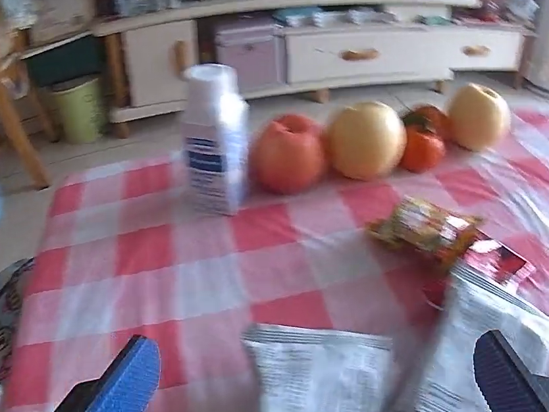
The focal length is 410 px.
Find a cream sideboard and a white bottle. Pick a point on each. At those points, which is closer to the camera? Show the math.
Cream sideboard: at (151, 47), depth ≈ 117.1 cm
White bottle: at (216, 112), depth ≈ 31.1 cm
Depths: 31.1 < 117.1
Closer to the camera: white bottle
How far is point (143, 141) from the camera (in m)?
1.326
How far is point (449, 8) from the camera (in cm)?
144.2
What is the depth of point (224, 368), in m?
0.261
